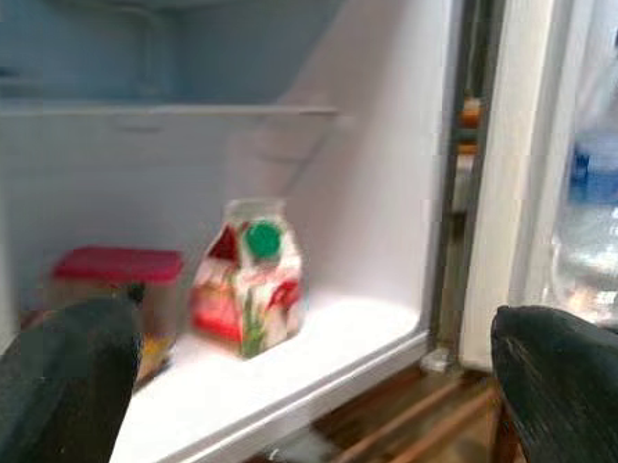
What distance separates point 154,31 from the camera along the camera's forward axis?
0.648 m

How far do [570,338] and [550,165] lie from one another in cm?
34.7

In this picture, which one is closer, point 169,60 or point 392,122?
point 392,122

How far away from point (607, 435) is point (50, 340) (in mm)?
71

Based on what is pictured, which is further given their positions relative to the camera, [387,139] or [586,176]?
[387,139]

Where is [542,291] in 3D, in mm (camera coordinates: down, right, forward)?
(44, 169, 418)

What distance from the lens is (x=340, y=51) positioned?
53.1 cm

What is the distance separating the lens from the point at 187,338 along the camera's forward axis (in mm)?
445

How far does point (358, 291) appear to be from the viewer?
0.555 m

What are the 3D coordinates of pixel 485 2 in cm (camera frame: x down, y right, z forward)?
(-17.8, 13.6, 45.8)

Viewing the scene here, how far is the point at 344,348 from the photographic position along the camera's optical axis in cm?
47.1

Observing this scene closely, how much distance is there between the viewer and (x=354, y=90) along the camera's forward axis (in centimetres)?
52.7

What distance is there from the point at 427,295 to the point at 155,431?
27.7 cm

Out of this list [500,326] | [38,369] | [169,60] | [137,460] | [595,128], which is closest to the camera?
[38,369]

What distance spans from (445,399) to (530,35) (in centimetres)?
29.2

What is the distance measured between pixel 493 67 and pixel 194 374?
0.326m

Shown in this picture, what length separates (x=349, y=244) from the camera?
0.555 m

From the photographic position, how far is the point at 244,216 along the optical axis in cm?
44.0

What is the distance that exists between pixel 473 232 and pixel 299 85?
0.223m

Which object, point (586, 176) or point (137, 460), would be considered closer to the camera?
point (137, 460)

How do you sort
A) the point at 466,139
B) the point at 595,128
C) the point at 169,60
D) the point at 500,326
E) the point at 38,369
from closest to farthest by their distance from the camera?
the point at 38,369 < the point at 500,326 < the point at 595,128 < the point at 466,139 < the point at 169,60

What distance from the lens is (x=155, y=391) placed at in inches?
14.66

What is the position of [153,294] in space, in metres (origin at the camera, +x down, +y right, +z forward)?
(0.048, -0.118, 0.413)
